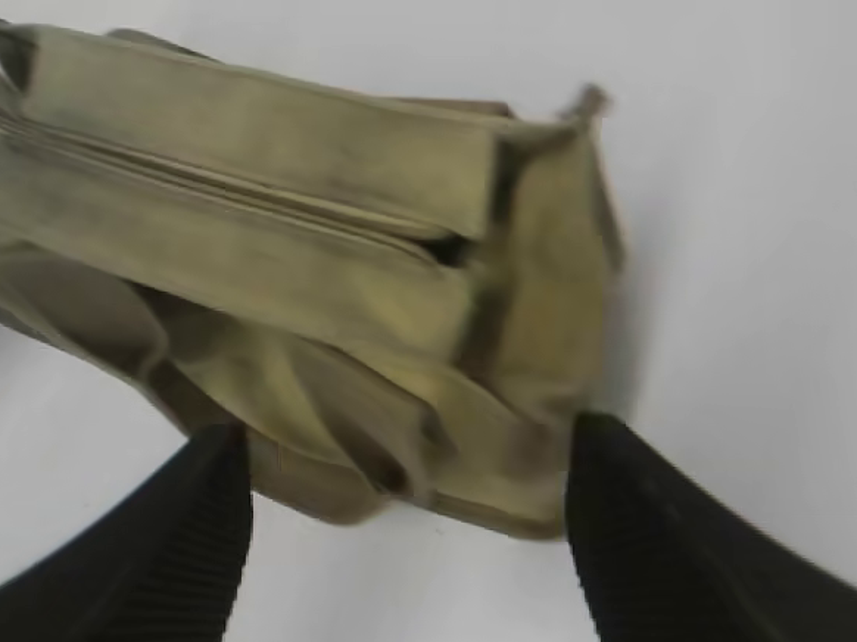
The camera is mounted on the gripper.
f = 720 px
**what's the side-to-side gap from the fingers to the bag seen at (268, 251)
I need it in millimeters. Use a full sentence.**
The lateral offset of the bag seen at (268, 251) from the gripper fingertips is 45 mm left.

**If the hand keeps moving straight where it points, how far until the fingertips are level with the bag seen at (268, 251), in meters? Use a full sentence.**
The bag seen at (268, 251) lies ahead of the gripper tips, along the gripper axis, by 0.135 m.

